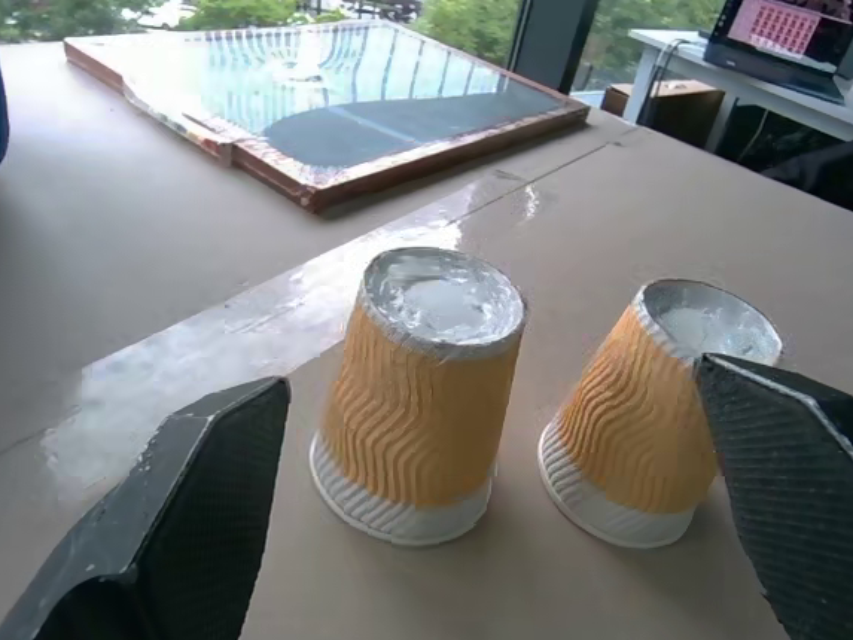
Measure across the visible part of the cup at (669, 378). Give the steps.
True span ≈ 10.2 cm
Edges: (587, 530), (718, 289)
Apparent span = sqrt((718 - 587)^2 + (530 - 289)^2) = 274 px
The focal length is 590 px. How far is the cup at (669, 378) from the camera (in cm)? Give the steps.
Distance = focal length * true span / apparent span = 590 * 10.2 / 274 = 22.0 cm
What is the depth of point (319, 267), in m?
0.331
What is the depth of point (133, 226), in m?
0.328
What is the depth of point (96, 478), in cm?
20.2
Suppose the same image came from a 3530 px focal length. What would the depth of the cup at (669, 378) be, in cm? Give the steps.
Distance = focal length * true span / apparent span = 3530 * 10.2 / 274 = 131.4 cm
